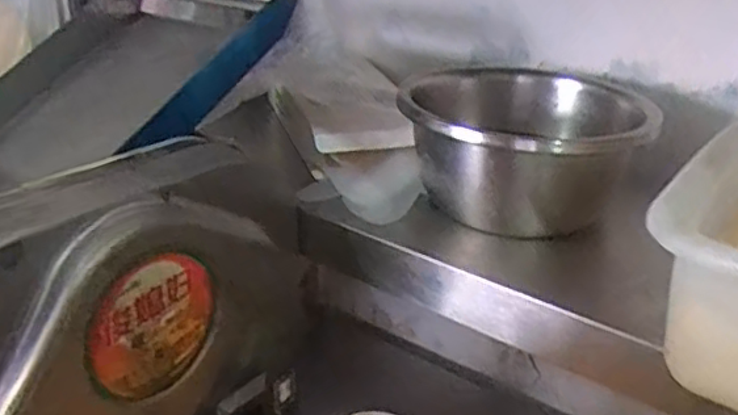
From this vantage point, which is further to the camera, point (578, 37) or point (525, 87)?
point (578, 37)

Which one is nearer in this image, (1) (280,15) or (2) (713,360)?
(2) (713,360)

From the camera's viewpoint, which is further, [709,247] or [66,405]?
[66,405]

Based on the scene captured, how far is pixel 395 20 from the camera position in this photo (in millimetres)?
808

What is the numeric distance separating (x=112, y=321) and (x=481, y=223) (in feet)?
0.903

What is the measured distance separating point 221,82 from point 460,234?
220 mm

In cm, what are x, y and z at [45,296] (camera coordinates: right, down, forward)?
(-17.5, 4.8, 40.0)

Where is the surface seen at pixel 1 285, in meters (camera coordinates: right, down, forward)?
(-0.191, 0.041, 0.386)

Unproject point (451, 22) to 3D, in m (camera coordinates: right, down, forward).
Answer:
(0.082, -0.184, 0.739)

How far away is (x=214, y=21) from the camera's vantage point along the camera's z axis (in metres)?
0.658

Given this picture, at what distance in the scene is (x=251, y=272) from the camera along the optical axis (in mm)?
511

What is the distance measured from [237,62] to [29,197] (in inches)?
8.48

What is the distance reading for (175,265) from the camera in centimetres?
45.4

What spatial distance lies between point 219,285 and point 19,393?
138 mm

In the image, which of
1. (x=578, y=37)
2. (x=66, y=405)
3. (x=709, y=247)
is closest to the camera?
(x=709, y=247)

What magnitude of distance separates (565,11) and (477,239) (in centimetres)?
24.8

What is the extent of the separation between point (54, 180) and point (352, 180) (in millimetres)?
264

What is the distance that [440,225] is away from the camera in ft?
1.918

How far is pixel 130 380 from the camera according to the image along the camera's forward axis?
45.2 centimetres

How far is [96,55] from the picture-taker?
61.4 centimetres

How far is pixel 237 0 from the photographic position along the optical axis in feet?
2.082

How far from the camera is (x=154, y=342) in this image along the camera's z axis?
0.457m

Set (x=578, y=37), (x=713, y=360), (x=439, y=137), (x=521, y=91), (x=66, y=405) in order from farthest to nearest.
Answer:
(x=578, y=37), (x=521, y=91), (x=439, y=137), (x=66, y=405), (x=713, y=360)
